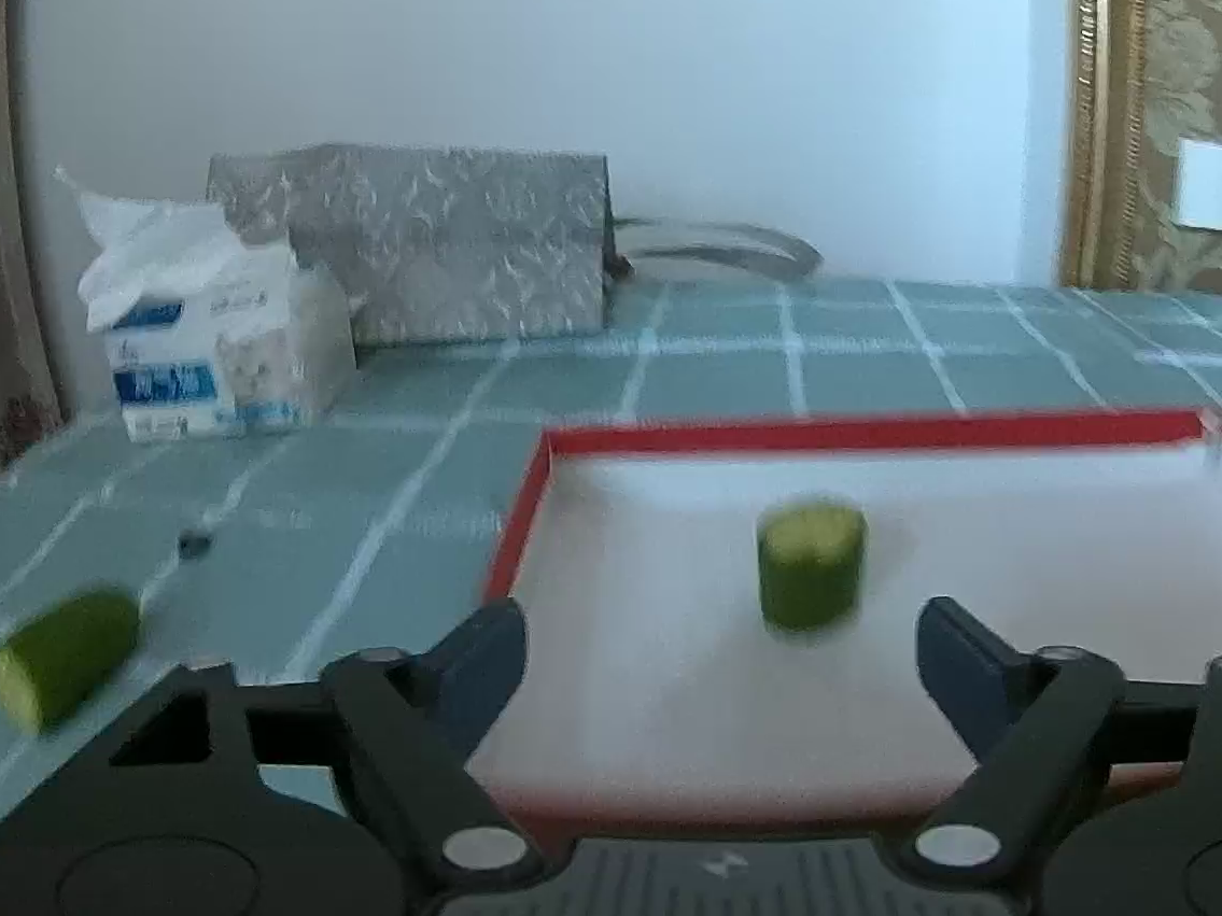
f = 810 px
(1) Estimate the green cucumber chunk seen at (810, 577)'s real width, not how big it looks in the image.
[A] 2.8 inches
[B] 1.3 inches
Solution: [B]
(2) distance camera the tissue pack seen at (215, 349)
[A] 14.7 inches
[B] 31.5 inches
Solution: [A]
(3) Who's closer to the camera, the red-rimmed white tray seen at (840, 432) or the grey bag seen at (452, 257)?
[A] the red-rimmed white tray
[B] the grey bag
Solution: [A]
